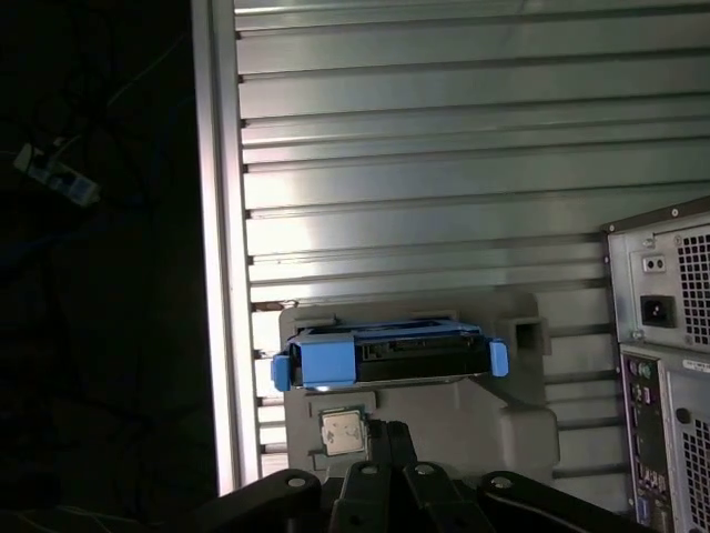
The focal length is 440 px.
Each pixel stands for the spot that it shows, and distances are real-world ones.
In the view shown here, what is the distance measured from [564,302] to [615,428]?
4.53 inches

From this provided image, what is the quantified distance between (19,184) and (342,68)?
1.21m

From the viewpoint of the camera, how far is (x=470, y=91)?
0.39m

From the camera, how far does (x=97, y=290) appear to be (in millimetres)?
1187

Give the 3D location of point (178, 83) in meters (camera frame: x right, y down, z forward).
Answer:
(-0.502, -0.534, 1.233)

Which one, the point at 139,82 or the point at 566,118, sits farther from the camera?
the point at 139,82

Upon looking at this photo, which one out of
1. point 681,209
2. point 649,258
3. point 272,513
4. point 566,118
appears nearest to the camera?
point 272,513

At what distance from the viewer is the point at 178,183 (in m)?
1.22

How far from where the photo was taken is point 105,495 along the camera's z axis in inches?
46.15

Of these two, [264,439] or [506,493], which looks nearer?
[506,493]

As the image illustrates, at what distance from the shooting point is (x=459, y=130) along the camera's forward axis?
0.38m

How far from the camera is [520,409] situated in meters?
0.23

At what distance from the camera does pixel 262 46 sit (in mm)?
384

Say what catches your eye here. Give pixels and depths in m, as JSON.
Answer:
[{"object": "disk", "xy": [383, 358], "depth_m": 0.218}, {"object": "grey holder", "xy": [444, 422], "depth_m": 0.363}, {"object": "ribbed metal table", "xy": [444, 167], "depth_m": 0.382}, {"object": "small square chip", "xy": [341, 431], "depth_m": 0.349}, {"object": "PC case", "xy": [666, 368], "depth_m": 0.311}]

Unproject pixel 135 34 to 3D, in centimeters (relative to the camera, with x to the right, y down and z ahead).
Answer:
(-62.4, -67.6, 123.5)

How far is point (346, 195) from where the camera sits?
1.243 ft

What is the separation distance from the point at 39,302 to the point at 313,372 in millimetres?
1275

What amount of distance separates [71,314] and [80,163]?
417 mm
